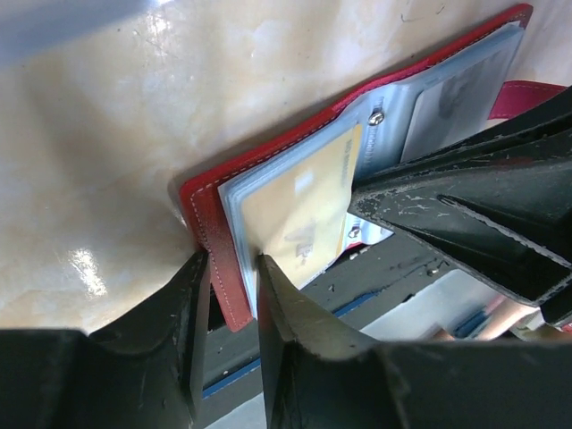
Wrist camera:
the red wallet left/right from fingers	Right: 14 centimetres.
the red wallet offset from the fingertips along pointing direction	8 centimetres.
